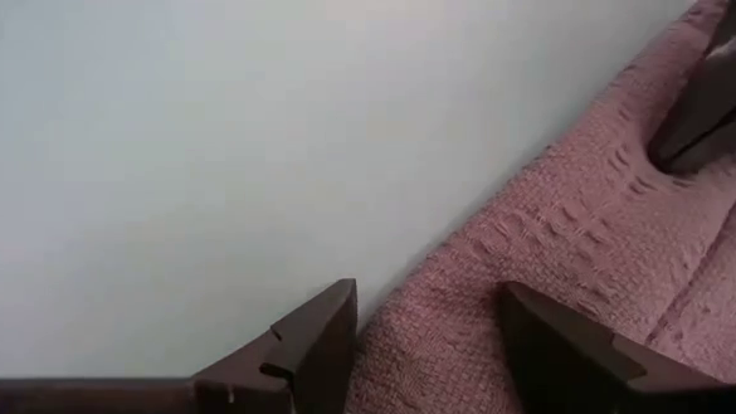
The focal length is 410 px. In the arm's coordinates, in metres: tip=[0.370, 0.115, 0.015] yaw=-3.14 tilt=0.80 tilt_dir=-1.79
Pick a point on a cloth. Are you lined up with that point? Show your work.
Cloth: at (462, 334)
Where the gripper would land if it went straight down: (419, 302)
Gap right in the picture ≈ 0.012 m
Gap up in the picture ≈ -0.009 m
Picture right, in the arm's axes = (cos(yaw), sin(yaw)) = (cos(-3.14), sin(-3.14)) = (-1.000, -0.002)
Picture up, in the arm's axes = (-sin(yaw), cos(yaw)) = (0.002, -1.000)
Move = gap right × picture right + gap up × picture up = 0.012 × (-1.000, -0.002) + (-0.009) × (0.002, -1.000) = (-0.012, 0.009) m
New position = tip + move = (0.370, 0.115) + (-0.012, 0.009) = (0.358, 0.124) m
Length of the move = √((-0.012)² + 0.009²) = 0.015 m
Lined up (within 0.02 m)? 0.015 < 0.02, so yes
